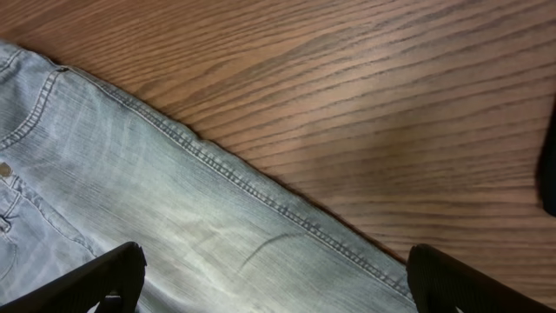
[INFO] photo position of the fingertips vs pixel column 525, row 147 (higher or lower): lower
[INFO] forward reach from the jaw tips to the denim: 7 inches
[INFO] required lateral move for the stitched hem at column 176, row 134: left
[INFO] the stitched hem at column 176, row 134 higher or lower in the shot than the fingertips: higher
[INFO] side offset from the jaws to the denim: left by 6 inches
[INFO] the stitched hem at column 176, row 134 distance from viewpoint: 10 inches
